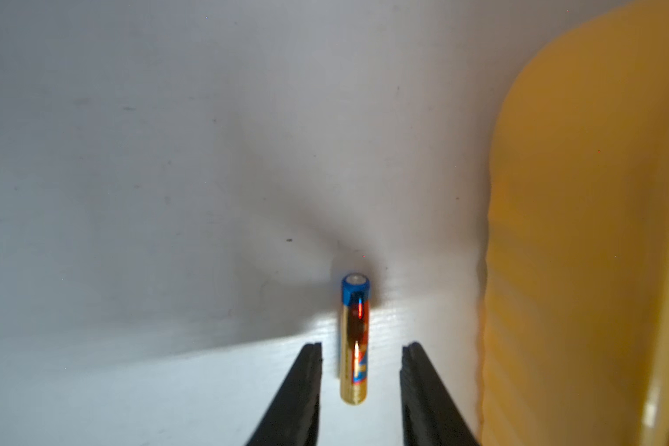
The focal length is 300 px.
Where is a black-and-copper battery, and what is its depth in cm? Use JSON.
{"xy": [355, 283], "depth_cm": 9.8}
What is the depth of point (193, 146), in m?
0.084
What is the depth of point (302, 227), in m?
0.096
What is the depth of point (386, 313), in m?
0.110
